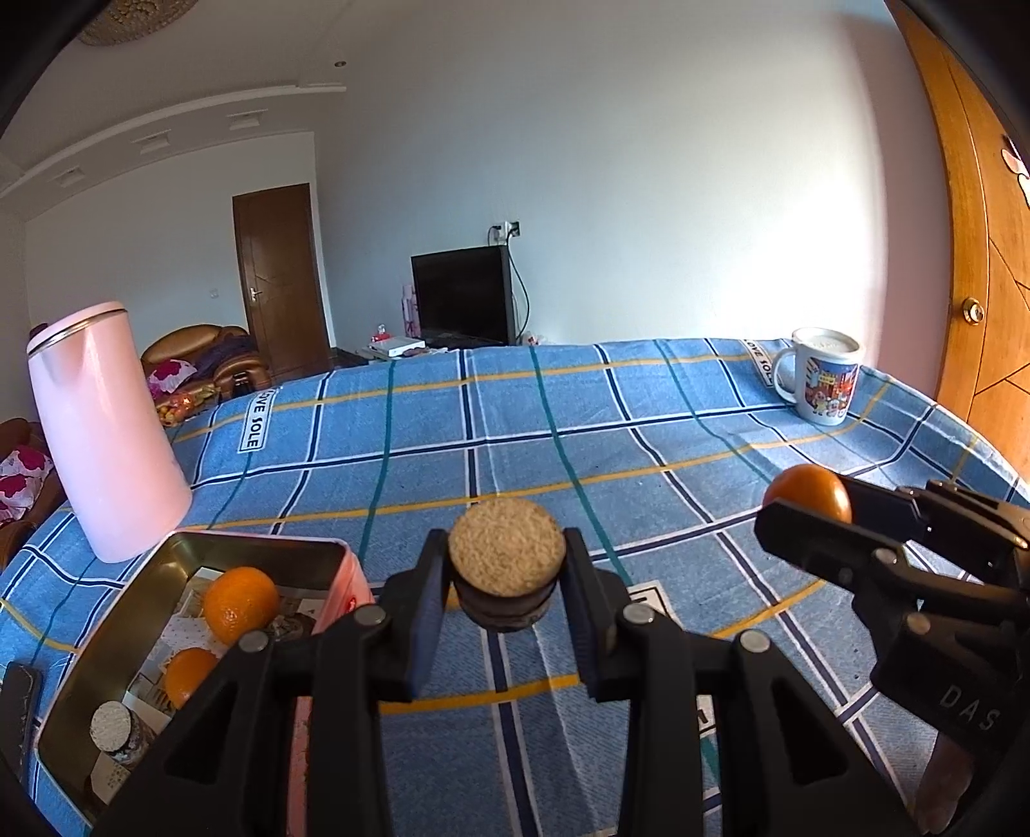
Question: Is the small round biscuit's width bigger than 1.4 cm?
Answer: Yes.

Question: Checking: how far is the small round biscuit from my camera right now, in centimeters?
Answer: Approx. 10.6 cm.

